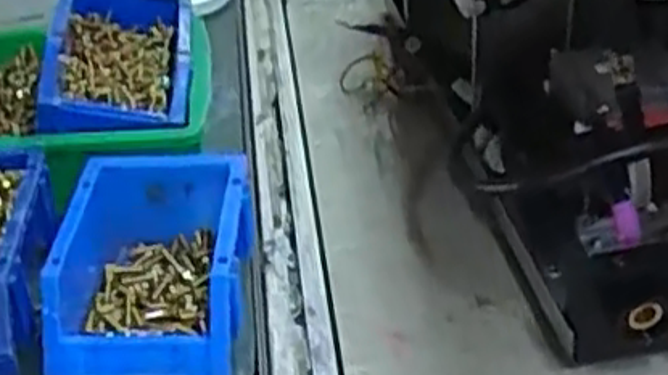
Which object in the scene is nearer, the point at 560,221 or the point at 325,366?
the point at 325,366

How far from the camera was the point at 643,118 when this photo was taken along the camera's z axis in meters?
0.607

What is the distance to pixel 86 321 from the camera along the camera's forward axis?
582 millimetres

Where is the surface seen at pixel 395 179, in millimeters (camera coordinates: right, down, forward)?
(50, -7, 795)

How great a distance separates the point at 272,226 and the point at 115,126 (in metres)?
0.138

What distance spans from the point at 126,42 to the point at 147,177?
17.4 centimetres

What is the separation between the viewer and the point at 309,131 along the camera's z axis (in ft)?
2.758

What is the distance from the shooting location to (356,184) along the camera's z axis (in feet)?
2.589

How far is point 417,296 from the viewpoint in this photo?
0.659 meters

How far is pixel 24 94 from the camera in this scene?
74.4 centimetres

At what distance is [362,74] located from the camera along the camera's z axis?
0.847 metres

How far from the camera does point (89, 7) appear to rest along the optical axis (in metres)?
0.766

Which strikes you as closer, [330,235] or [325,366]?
[325,366]

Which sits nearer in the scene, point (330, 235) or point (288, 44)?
point (330, 235)

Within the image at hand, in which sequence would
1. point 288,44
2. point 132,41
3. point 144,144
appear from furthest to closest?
point 288,44
point 132,41
point 144,144

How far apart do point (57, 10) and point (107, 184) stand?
21.4 cm

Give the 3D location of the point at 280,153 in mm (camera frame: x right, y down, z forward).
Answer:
(-45, -29, 817)

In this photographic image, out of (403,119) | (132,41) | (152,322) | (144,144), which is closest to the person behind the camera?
(152,322)

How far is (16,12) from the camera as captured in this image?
29.92 inches

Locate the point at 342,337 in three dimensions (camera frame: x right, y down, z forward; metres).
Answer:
(0.005, 0.097, 0.622)

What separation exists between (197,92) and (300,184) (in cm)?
13.1

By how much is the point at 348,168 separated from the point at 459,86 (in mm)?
113

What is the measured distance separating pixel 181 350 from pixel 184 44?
254 mm
